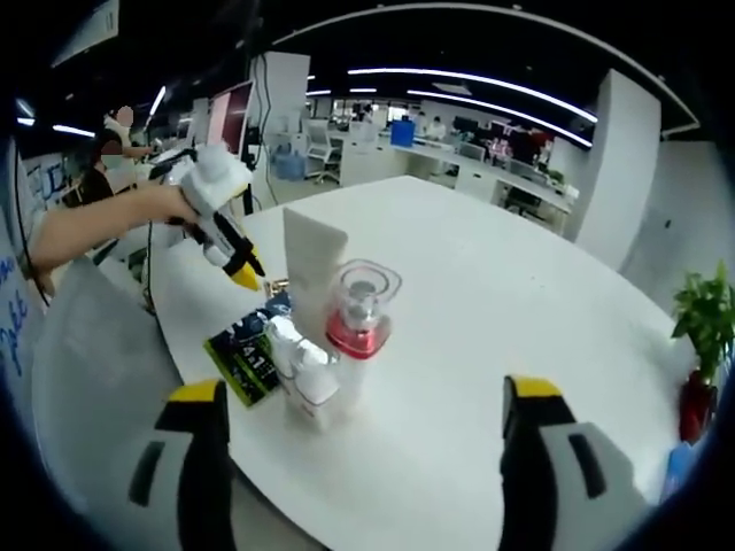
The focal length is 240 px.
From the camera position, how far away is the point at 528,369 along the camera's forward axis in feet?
0.887

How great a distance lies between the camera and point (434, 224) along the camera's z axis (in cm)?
64.4

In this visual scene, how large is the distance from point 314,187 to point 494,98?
4.247m

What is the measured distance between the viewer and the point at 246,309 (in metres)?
0.321

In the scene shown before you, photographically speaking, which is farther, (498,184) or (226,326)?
(498,184)

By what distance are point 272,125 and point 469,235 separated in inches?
162.14

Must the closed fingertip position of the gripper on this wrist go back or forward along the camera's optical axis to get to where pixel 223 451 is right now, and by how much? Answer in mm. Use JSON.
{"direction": "back", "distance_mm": 72}

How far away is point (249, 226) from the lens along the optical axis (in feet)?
1.743

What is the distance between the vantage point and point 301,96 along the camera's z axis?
346.8 centimetres

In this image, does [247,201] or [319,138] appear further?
[319,138]

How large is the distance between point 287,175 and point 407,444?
11.937ft

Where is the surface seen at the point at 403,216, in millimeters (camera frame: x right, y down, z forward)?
(108, -163, 662)

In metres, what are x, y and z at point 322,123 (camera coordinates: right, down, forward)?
(-0.612, -2.135, 2.904)

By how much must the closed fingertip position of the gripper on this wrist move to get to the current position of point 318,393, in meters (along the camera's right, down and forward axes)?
(-0.043, 0.025, 0.020)

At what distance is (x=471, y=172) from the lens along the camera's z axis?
6.570 ft

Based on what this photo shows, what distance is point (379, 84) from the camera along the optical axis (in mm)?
4185

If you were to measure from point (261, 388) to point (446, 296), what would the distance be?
0.313 metres

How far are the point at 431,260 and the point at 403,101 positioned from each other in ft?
17.865

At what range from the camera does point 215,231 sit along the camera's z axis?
24.6 centimetres

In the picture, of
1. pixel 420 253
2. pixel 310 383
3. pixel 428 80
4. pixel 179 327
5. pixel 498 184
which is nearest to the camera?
pixel 310 383

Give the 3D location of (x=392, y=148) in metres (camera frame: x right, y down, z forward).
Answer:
(0.300, -1.407, 2.439)

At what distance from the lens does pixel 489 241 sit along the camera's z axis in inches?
23.82

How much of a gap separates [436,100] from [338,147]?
9.827 ft

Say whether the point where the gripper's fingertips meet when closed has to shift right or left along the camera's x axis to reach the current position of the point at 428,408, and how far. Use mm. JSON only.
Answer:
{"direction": "right", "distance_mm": 58}

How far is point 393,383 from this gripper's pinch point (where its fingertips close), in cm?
14.5

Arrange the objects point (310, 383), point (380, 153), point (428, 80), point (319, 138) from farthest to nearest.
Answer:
point (428, 80) > point (319, 138) > point (380, 153) > point (310, 383)

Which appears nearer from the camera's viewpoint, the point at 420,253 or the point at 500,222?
the point at 420,253
